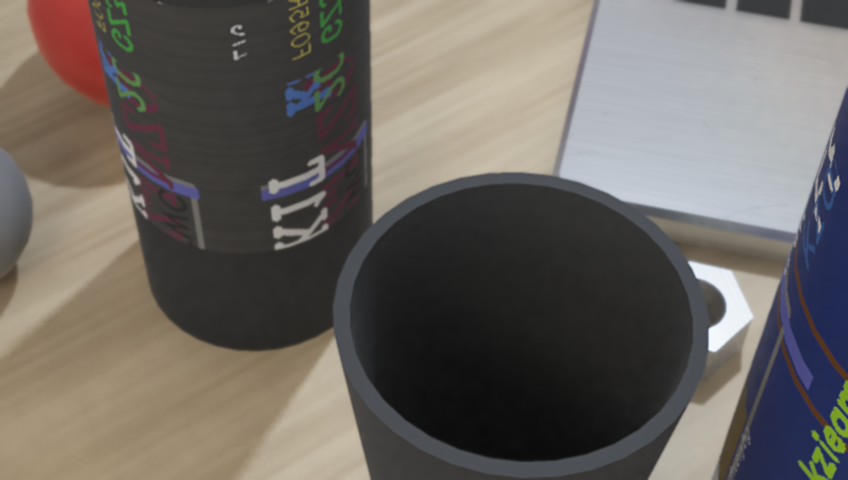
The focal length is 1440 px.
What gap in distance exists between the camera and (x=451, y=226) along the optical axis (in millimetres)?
284

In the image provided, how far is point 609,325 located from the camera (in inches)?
11.58

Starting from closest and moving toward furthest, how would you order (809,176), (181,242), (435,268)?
(435,268)
(181,242)
(809,176)

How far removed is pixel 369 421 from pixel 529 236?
0.06 meters

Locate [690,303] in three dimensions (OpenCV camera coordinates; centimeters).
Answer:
(4.9, 1.2, 26.2)

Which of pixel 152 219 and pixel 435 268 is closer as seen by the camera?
pixel 435 268

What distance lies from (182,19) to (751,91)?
19.2 cm

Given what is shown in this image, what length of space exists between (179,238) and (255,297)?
25mm

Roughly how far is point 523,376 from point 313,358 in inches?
2.61

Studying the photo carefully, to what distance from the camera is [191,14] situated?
0.904ft

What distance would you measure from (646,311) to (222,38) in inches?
3.87

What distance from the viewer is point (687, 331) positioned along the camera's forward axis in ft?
0.86

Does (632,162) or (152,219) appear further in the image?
(632,162)

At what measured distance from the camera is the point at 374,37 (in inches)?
17.21

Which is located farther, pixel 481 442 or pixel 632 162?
pixel 632 162

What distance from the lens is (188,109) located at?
297mm

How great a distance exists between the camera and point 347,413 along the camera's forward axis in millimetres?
353

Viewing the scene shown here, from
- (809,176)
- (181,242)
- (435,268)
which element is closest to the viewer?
(435,268)

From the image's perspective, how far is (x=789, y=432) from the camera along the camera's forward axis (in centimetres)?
24.9

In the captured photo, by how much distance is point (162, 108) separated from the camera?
29.9 centimetres

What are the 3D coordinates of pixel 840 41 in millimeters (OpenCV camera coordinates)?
(122, -58, 422)

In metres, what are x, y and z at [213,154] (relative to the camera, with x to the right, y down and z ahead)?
(-0.045, -0.018, 0.306)

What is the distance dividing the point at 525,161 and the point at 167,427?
4.99 inches
